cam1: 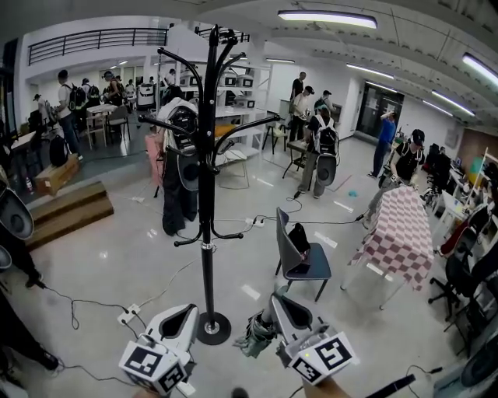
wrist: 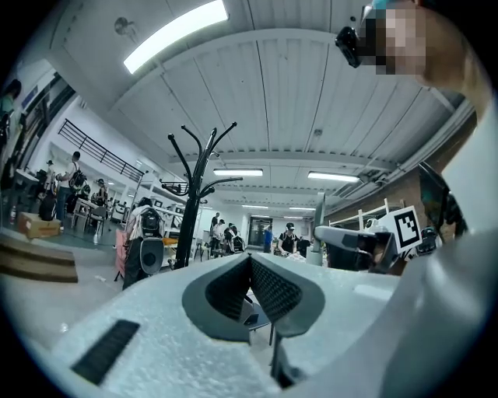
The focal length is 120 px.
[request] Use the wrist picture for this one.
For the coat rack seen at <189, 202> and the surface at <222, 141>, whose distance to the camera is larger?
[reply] The surface at <222, 141>
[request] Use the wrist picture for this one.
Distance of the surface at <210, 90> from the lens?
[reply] 1.17 m
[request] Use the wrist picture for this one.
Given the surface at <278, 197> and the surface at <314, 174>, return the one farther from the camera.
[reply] The surface at <278, 197>
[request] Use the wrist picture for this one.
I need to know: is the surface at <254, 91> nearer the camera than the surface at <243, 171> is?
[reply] Yes
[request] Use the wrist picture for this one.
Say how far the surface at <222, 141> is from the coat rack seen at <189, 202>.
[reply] 2.03 m
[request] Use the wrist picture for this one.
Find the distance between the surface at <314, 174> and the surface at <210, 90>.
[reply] 2.20 m
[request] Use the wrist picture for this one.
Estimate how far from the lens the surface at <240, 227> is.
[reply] 3.92 m
